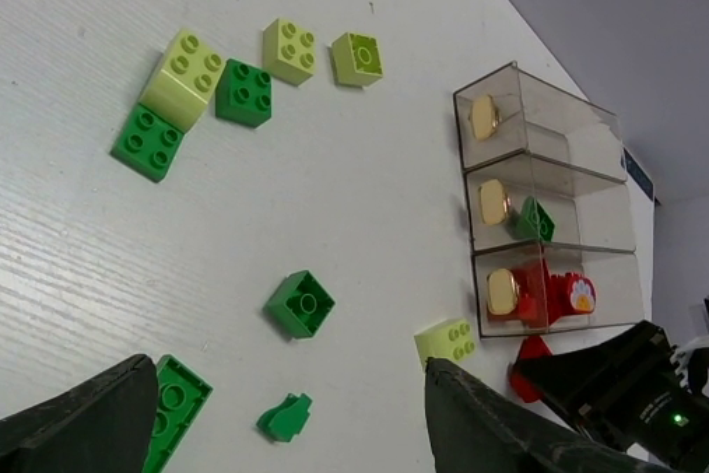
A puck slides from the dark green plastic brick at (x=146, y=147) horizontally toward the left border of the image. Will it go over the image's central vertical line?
no
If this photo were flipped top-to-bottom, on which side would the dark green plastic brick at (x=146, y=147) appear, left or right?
left
